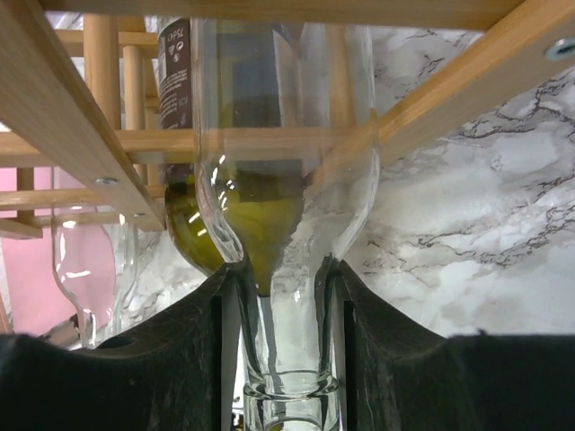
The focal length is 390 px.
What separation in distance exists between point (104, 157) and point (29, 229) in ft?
0.814

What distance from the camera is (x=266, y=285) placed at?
0.124 metres

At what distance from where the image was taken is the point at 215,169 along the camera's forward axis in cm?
11.4

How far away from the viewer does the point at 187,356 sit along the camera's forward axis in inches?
2.84

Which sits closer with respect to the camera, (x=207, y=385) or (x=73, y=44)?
(x=207, y=385)

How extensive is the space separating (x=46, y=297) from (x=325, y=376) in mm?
465

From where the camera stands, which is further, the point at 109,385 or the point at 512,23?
the point at 512,23

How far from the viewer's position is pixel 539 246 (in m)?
0.203

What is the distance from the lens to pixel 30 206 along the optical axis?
244mm

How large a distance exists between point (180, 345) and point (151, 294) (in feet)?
1.066

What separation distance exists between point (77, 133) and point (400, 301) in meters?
0.203

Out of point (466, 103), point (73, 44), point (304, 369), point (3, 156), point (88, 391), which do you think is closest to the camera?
point (88, 391)

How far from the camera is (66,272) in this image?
0.297 meters

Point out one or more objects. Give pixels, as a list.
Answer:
- clear glass wine bottle (284, 135)

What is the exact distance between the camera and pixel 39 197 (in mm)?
240

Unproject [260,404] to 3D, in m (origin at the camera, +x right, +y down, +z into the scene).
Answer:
(-0.008, 0.058, 0.119)

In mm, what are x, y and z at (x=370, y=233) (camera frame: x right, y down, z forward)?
(55, 12, 257)

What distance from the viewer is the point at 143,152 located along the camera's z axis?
15.2cm
